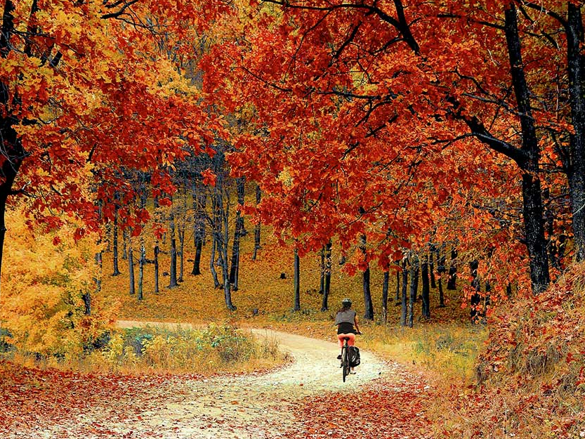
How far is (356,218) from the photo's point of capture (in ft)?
33.4

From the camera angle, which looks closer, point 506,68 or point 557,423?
point 557,423

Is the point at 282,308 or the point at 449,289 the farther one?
the point at 449,289

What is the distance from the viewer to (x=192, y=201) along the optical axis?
1629 inches

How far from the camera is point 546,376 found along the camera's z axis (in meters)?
8.04

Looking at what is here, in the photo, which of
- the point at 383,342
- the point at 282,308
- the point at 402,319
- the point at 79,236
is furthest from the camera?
the point at 282,308

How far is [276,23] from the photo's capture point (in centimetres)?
1135

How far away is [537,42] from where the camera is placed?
46.0 ft

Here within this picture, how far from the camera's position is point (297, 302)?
3815cm

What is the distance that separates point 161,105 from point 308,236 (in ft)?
11.2

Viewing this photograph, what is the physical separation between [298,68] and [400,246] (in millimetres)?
3528

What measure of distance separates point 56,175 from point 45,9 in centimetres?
309

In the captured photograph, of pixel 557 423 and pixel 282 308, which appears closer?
pixel 557 423

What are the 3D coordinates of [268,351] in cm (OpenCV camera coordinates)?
(-81, 440, 2018)

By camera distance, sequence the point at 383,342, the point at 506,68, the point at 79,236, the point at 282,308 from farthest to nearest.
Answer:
the point at 282,308 > the point at 383,342 > the point at 506,68 > the point at 79,236

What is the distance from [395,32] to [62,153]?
622 centimetres

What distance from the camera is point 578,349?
24.5ft

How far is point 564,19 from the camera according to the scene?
10940mm

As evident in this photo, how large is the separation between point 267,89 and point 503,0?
153 inches

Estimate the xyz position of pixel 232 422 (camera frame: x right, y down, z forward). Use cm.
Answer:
(-99, 332, 987)

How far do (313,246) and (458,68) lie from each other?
11.5 ft

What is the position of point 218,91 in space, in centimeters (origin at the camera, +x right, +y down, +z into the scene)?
(-128, -219, 1030)

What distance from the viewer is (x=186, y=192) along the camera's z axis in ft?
143
